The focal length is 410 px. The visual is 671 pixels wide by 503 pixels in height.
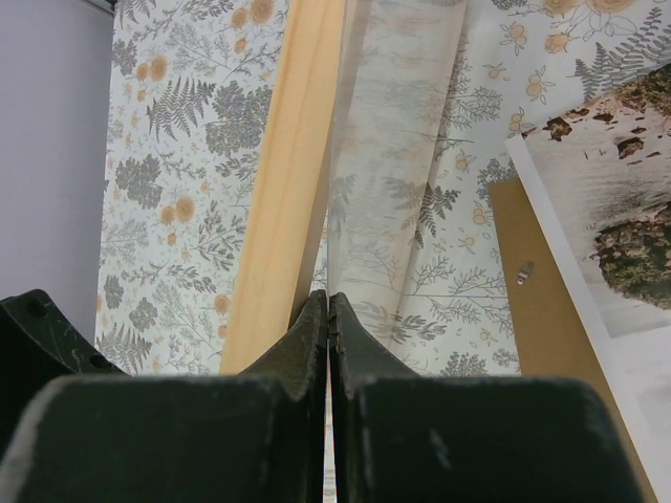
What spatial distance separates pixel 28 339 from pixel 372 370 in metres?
0.142

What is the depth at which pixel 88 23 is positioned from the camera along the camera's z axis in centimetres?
73.3

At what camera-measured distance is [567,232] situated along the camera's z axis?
0.372 m

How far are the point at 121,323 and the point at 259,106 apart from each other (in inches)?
17.65

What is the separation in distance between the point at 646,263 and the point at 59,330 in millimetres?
418

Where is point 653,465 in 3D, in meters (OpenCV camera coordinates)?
(0.270, 0.180, 0.344)

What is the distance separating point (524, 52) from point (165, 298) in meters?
0.587

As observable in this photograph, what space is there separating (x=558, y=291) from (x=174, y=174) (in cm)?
55.0

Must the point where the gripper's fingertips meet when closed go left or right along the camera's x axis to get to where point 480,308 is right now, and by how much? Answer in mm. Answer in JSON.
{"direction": "right", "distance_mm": 151}

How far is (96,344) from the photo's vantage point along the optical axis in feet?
2.453

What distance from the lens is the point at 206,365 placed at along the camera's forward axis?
609mm

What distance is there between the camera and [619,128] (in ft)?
1.155

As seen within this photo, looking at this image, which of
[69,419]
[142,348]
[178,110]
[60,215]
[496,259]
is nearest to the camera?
[69,419]

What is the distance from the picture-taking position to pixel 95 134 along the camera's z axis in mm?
767

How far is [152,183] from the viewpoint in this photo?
66.6 centimetres

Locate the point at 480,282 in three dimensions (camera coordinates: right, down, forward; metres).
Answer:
(0.149, 0.030, 0.415)

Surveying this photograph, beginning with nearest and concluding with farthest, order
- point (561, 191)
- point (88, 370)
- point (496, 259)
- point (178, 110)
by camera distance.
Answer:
point (88, 370)
point (561, 191)
point (496, 259)
point (178, 110)

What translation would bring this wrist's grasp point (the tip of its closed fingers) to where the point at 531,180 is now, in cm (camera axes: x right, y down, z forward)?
(18.8, -8.6, 23.6)

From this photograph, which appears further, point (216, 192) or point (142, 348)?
point (142, 348)

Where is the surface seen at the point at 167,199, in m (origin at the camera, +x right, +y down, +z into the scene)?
(-0.264, -0.085, 0.649)

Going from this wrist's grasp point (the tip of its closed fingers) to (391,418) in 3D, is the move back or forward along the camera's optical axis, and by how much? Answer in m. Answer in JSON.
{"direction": "back", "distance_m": 0.117}

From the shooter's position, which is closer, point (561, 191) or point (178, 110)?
point (561, 191)

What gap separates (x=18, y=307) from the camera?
0.514ft

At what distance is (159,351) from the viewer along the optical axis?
0.660 meters

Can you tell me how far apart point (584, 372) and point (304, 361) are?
378 millimetres

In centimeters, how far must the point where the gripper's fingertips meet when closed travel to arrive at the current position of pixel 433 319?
31.5

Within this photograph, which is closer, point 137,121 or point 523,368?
point 523,368
